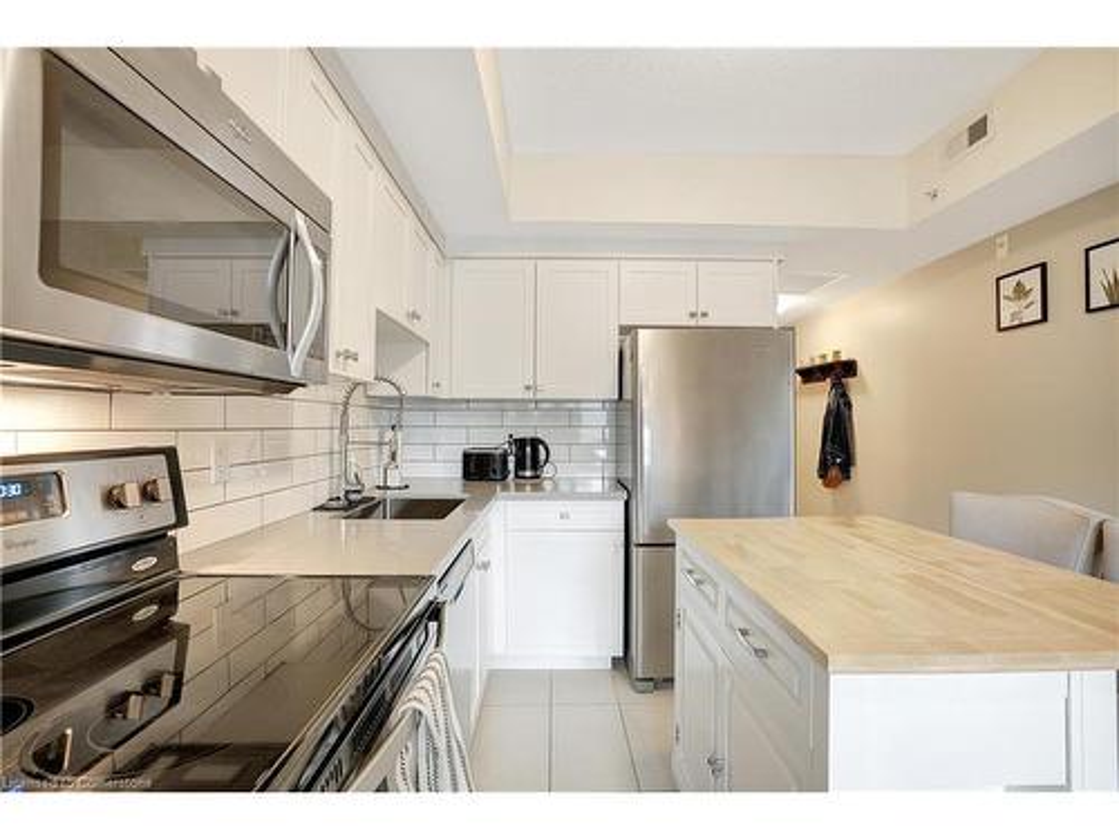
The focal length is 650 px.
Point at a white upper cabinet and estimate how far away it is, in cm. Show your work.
Location: (354, 262)
Edge pixels: (352, 376), (354, 126)
Size in pixels = sqrt((354 - 352)^2 + (376 - 126)^2) = 250 px
True size ≈ 83.3 cm
Distance from the camera = focal length * true size / size in pixels = 650 * 83.3 / 250 = 216.6 cm
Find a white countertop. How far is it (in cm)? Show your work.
Location: (379, 538)
Edge pixels: (186, 569), (621, 488)
Size in pixels = sqrt((621 - 186)^2 + (569 - 488)^2) = 442 px
True size ≈ 131.1 cm
Distance from the camera = focal length * true size / size in pixels = 650 * 131.1 / 442 = 192.8 cm
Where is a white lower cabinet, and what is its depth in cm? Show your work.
Location: (697, 705)
Edge pixels: (685, 598), (699, 790)
Size in pixels = sqrt((699 - 685)^2 + (790 - 598)^2) = 193 px
True size ≈ 58.5 cm
Distance from the camera = focal length * true size / size in pixels = 650 * 58.5 / 193 = 197.0 cm
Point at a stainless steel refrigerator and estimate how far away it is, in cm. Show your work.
Location: (694, 455)
Edge pixels: (636, 683), (730, 330)
Size in pixels = sqrt((730 - 636)^2 + (683 - 330)^2) = 365 px
True size ≈ 178.0 cm
Distance from the camera = focal length * true size / size in pixels = 650 * 178.0 / 365 = 317.0 cm
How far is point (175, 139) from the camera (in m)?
1.12
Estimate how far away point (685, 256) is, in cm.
362.9
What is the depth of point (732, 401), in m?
3.16
